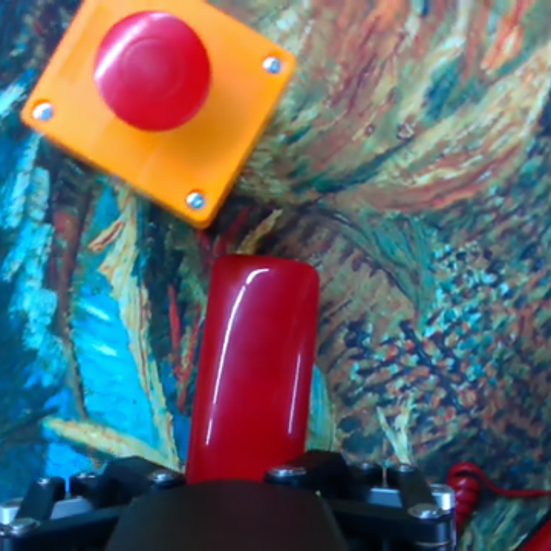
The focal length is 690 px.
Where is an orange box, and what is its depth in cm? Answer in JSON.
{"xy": [181, 163], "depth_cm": 25.6}
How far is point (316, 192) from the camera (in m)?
0.321
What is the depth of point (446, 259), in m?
0.322
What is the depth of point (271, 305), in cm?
28.2
